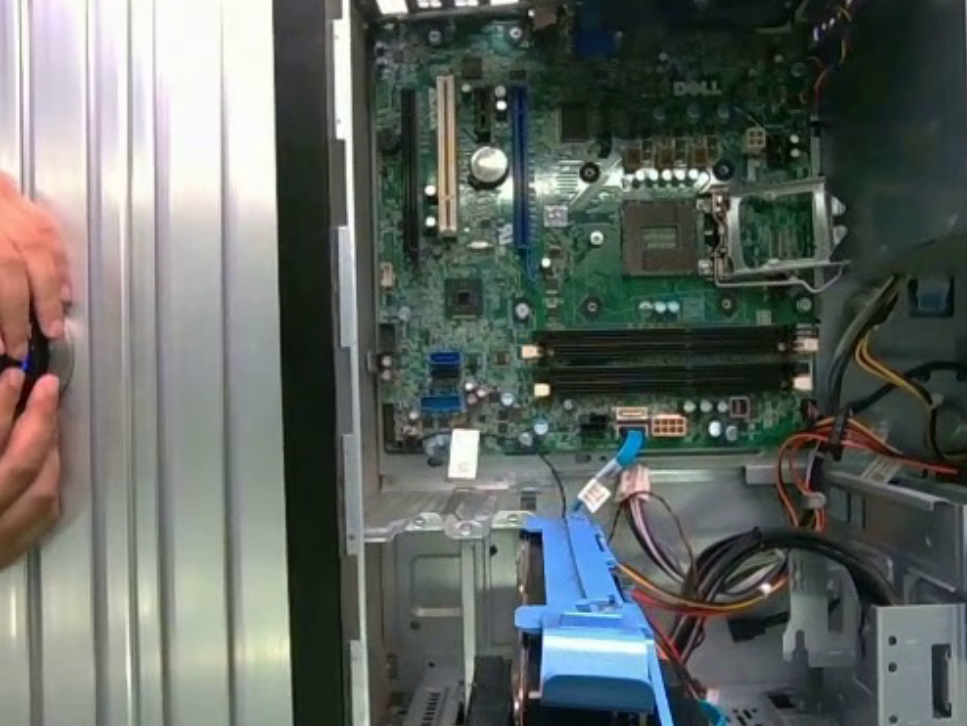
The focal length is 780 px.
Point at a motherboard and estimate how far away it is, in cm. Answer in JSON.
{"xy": [603, 214], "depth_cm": 43.3}
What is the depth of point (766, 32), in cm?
43.0
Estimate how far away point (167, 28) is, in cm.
45.2
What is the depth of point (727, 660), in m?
0.451
